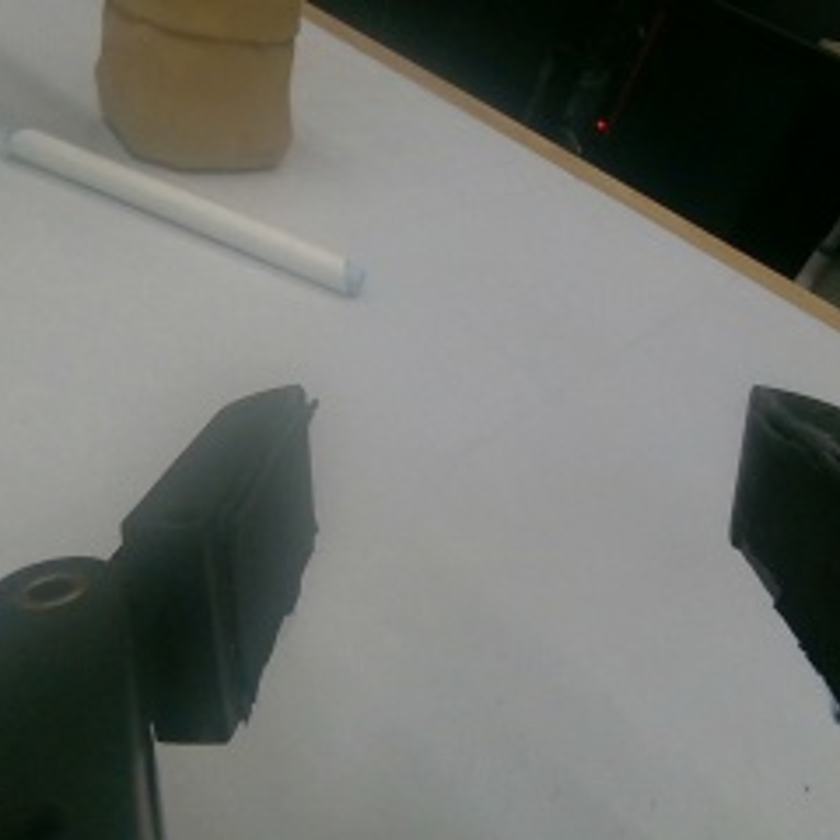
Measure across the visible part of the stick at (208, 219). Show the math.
Physical size ≈ 14.5 cm
Endpoints: (9, 137), (361, 283)
Apparent size = √((361 - 9)² + (283 - 137)²) = 381 px
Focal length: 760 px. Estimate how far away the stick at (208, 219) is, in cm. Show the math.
Distance from the camera = focal length · physical size / apparent size = 760 · 14.5 / 381 = 28.9 cm
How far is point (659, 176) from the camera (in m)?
1.803
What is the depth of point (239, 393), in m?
0.230
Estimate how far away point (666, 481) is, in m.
0.264
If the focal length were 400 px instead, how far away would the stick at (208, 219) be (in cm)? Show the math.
Distance from the camera = focal length · physical size / apparent size = 400 · 14.5 / 381 = 15.2 cm
